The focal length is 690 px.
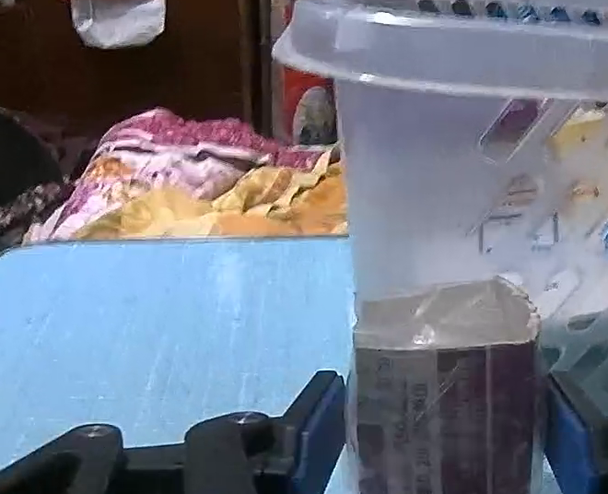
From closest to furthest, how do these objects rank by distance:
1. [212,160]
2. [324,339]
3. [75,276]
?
[324,339]
[75,276]
[212,160]

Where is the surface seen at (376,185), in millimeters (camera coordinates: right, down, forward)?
(19, -16, 184)

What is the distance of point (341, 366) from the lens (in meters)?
0.25

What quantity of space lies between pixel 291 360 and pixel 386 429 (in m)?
0.11

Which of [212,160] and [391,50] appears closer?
[391,50]

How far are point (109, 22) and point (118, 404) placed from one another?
88.38 inches

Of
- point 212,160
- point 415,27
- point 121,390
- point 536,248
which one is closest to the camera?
point 415,27

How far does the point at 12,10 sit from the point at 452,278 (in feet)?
8.22

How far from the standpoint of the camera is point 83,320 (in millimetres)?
287

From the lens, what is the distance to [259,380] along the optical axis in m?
0.25

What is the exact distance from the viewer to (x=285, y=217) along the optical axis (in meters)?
1.04

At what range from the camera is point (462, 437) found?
150 millimetres

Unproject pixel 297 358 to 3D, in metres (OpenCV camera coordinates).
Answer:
(-0.003, 0.042, 0.257)

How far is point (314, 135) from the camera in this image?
8.702 feet

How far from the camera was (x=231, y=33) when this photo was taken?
2.31 metres

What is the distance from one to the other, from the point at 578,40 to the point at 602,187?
0.04 meters

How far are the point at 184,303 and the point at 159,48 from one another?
86.55 inches

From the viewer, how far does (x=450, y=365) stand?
15.2cm

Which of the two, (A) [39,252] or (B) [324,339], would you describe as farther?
(A) [39,252]

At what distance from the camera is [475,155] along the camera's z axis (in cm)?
16.7

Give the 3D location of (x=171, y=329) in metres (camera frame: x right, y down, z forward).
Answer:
(-0.055, 0.034, 0.280)

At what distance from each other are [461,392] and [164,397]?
0.411 ft

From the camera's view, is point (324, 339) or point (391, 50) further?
point (324, 339)
